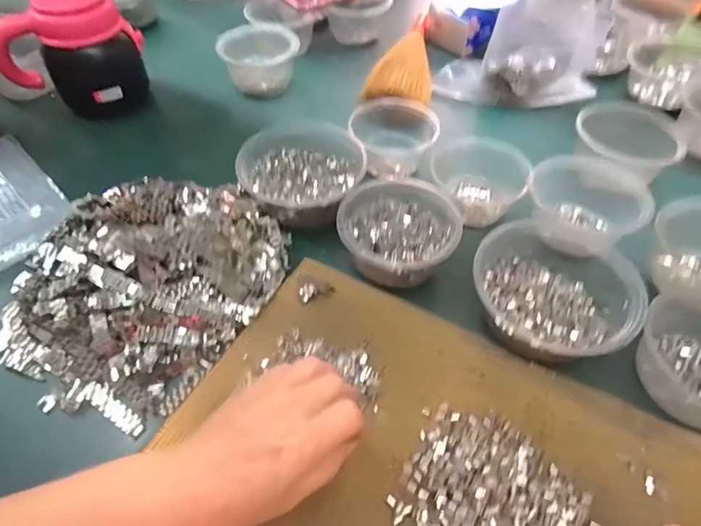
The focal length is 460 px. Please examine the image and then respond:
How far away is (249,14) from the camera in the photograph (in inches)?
27.36

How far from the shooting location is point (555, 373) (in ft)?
1.28

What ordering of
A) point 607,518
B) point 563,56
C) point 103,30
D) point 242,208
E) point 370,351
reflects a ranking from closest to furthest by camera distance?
point 607,518 < point 370,351 < point 242,208 < point 103,30 < point 563,56

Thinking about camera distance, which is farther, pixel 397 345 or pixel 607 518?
pixel 397 345

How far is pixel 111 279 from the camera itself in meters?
0.40

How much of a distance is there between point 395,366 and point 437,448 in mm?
76

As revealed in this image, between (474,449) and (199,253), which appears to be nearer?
(474,449)

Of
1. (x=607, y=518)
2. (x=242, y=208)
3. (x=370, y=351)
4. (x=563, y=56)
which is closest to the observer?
(x=607, y=518)

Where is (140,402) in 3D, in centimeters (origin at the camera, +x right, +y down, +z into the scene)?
(-17.1, 11.4, 37.7)

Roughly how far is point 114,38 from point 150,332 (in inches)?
16.29

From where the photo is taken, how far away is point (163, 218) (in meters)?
0.44

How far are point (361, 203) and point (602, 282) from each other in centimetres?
24.3

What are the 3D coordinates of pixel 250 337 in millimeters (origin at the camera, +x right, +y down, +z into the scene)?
(-88, 66, 409)

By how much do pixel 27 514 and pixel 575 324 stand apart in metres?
0.41

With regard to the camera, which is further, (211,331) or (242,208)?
(242,208)

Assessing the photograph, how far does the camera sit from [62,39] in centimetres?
55.9

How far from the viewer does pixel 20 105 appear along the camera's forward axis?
2.141ft

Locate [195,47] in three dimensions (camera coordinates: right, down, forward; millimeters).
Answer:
(-299, -415, 890)

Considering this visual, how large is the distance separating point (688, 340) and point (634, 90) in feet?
1.31

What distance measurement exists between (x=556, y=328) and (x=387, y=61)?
1.444 ft

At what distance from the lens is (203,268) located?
0.42 metres

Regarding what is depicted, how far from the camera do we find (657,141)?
50.7 cm

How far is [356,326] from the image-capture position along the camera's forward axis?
42.1 cm
